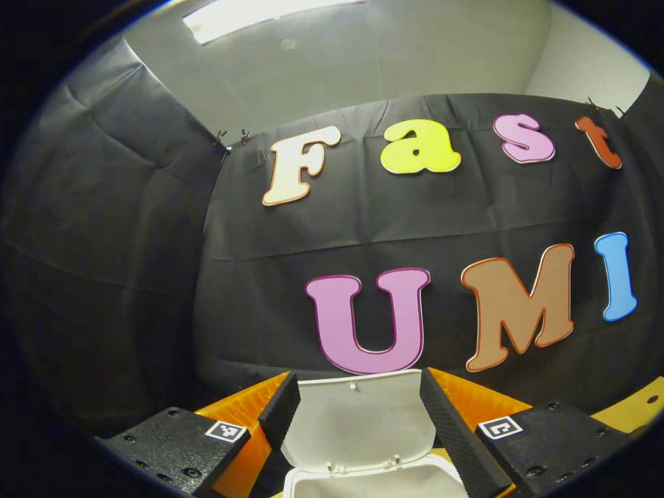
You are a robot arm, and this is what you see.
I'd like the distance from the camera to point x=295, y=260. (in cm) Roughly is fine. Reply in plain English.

The camera sees point x=295, y=260 at a depth of 65 cm.

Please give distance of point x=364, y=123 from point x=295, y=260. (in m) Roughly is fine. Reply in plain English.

The estimated distance from point x=295, y=260 to point x=364, y=123 is 0.56 m.

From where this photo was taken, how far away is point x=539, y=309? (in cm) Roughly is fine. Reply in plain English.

The distance between the lens and point x=539, y=309 is 39 cm.

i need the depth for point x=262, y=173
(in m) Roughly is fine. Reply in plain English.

Measured from the camera, point x=262, y=173 is 0.79 m away.

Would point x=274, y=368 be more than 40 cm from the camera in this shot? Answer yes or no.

yes

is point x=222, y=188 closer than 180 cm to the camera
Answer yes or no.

yes

